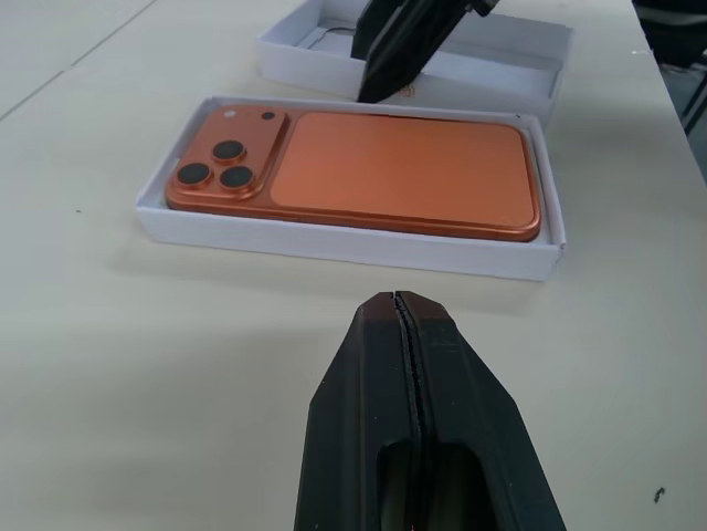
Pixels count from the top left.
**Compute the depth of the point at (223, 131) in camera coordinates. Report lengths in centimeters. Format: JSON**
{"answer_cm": 20.9}

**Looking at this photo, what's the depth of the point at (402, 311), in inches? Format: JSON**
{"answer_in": 3.2}

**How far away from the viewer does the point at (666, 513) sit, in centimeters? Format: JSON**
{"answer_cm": 12.3}

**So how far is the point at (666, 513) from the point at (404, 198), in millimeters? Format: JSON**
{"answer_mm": 133}

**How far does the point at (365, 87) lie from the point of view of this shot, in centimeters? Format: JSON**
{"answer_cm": 24.0}

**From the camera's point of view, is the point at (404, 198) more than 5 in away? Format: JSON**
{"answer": true}

